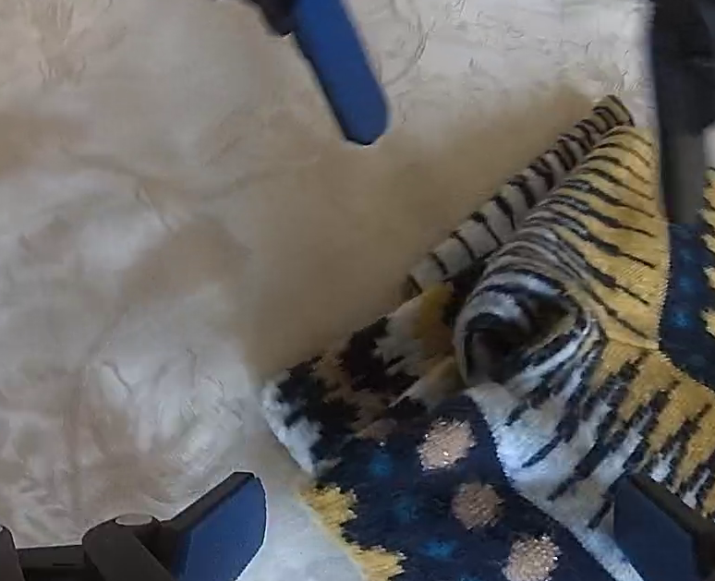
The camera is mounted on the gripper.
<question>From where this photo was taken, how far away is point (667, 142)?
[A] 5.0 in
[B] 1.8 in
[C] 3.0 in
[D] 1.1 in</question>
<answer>[A]</answer>
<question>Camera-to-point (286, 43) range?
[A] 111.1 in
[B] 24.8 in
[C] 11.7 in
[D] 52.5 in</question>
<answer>[C]</answer>
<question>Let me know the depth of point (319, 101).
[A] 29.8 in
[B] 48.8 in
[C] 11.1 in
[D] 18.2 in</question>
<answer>[C]</answer>
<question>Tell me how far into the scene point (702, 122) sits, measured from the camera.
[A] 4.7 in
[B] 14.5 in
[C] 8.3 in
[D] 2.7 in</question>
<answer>[A]</answer>
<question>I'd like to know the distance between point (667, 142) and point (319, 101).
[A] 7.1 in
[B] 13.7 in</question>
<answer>[A]</answer>
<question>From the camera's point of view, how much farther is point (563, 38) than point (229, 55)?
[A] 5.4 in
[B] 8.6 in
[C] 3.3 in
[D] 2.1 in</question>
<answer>[D]</answer>
